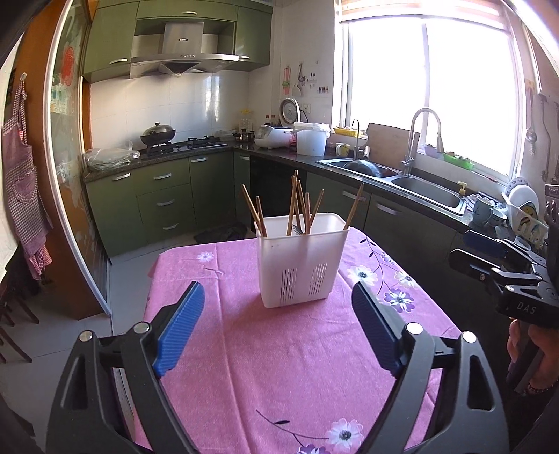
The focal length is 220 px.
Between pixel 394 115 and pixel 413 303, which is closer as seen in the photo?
pixel 413 303

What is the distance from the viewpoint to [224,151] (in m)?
1.679

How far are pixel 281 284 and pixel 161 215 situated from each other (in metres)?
1.564

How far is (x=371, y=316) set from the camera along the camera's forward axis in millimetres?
88

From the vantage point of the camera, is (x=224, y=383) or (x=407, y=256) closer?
(x=224, y=383)

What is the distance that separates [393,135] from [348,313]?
1.251 metres

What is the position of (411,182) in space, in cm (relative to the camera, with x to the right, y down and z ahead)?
(75.3, -26.3, 102.2)

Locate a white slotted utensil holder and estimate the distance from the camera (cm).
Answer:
[302, 260], 32.7 cm

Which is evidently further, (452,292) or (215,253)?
(452,292)

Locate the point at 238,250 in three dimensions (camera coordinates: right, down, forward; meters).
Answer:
(-0.098, 0.054, 0.534)

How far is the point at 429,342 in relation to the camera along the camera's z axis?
60mm

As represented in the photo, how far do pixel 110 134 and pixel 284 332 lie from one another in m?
2.140

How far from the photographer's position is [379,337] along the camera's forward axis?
7.7cm

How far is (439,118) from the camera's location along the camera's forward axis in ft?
2.341

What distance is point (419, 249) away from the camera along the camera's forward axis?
2.333 feet

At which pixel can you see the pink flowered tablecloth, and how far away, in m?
(280, 367), 0.271 m

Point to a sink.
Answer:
(426,192)

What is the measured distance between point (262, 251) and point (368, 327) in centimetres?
22.7

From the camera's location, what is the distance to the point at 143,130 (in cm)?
158.1

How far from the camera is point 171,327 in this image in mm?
77
